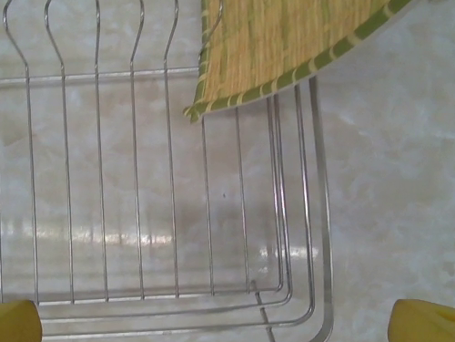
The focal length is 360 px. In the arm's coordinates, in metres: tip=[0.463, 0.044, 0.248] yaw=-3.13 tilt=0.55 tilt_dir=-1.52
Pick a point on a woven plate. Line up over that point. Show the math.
Woven plate: pixel (295, 14)
Spot straight below the gripper: (219, 247)
Offset right in the image ≈ 0.047 m
Offset up in the image ≈ 0.147 m
Image right, in the arm's axes = (cos(yaw), sin(yaw)) = (cos(-3.13), sin(-3.13)) = (-1.000, -0.012)
Image up, in the arm's axes = (-sin(yaw), cos(yaw)) = (0.012, -1.000)
Move = offset right × image right + offset up × image up = 0.047 × (-1.000, -0.012) + 0.147 × (0.012, -1.000) = (-0.045, -0.148) m
Target = tip + move = (0.463, 0.044) + (-0.045, -0.148) = (0.418, -0.104) m
Length of the move = √((-0.045)² + (-0.148)²) = 0.155 m
Lined up before the move (within 0.02 m)? 0.155 ≥ 0.02, so no
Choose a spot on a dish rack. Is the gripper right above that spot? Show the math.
Dish rack: pixel (163, 238)
Spot straight below the gripper: (219, 247)
Offset right in the image ≈ -0.051 m
Offset up in the image ≈ 0.009 m
Image right, in the arm's axes = (cos(yaw), sin(yaw)) = (cos(-3.13), sin(-3.13)) = (-1.000, -0.012)
Image up, in the arm's axes = (-sin(yaw), cos(yaw)) = (0.012, -1.000)
Move = offset right × image right + offset up × image up = -0.051 × (-1.000, -0.012) + 0.009 × (0.012, -1.000) = (0.051, -0.008) m
Target = tip + move = (0.463, 0.044) + (0.051, -0.008) = (0.514, 0.036) m
Length of the move = √(0.051² + (-0.008)²) = 0.052 m
Lined up (within 0.02 m)? 0.052 ≥ 0.02, so no
